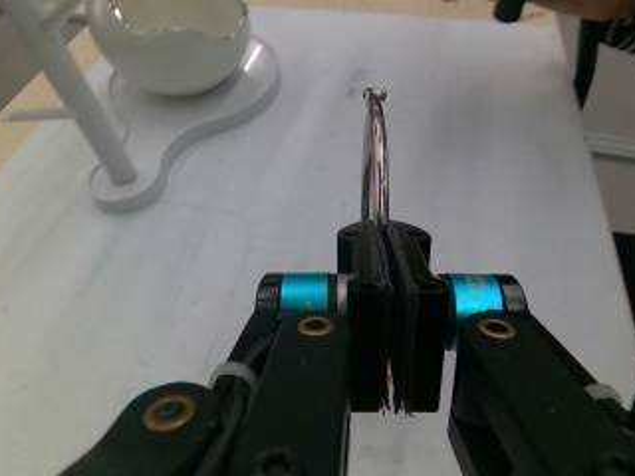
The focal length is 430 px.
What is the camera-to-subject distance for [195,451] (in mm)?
51

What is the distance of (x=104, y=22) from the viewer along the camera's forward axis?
335 mm

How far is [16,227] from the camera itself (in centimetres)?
34.5

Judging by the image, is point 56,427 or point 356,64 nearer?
point 56,427

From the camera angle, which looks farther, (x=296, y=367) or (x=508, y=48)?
(x=508, y=48)

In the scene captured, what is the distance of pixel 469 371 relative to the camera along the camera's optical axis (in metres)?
0.068

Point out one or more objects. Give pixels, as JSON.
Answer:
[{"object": "ring", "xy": [374, 161]}]

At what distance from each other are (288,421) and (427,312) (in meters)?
0.035

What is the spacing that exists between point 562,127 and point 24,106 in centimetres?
52.1

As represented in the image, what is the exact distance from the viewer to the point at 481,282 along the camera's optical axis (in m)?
0.083

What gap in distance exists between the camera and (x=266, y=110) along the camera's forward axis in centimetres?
41.3

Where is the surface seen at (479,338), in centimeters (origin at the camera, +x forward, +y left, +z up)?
(6.8, -2.6, -1.6)

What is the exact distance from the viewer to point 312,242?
1.048 ft

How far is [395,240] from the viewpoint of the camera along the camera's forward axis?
9.8 centimetres

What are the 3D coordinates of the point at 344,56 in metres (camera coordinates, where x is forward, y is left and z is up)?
(0.460, -0.029, 0.195)

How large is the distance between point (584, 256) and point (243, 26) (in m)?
0.331

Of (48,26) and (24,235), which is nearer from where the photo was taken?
(48,26)

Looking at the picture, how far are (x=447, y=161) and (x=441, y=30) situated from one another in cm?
21.3
